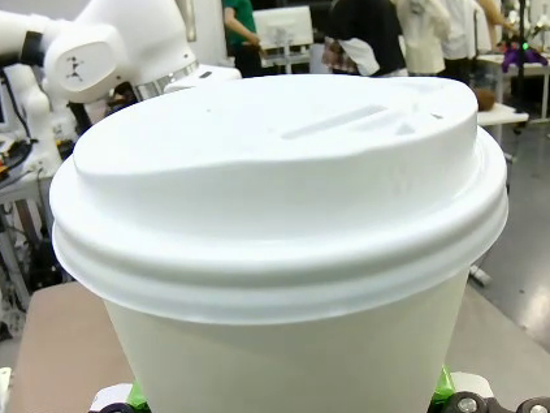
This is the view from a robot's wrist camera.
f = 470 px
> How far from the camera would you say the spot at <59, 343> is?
Approximately 74.7 centimeters.
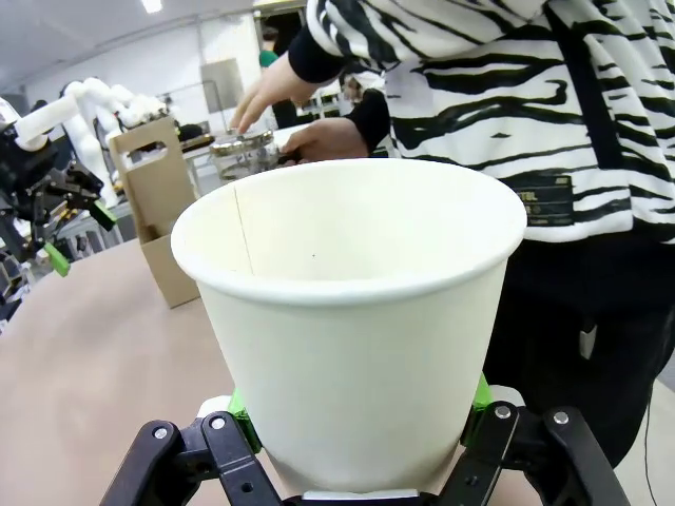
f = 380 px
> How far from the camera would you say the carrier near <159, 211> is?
Approximately 48.8 centimeters.
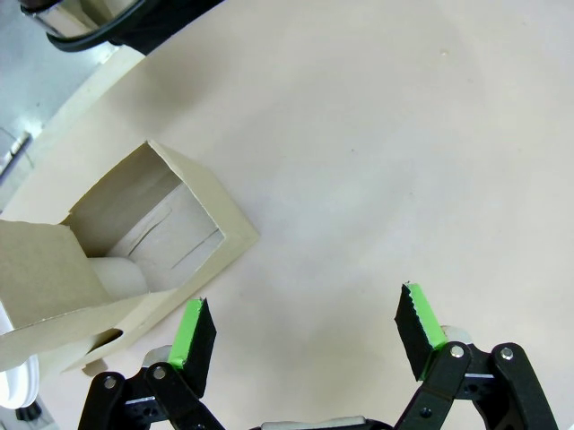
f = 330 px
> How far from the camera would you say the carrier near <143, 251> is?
Approximately 28.3 centimeters.
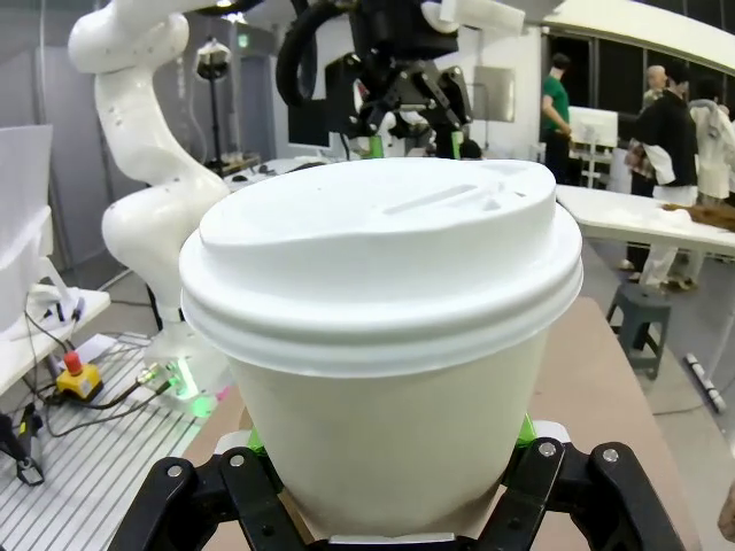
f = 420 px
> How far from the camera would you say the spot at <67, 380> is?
Approximately 69.0 centimeters.
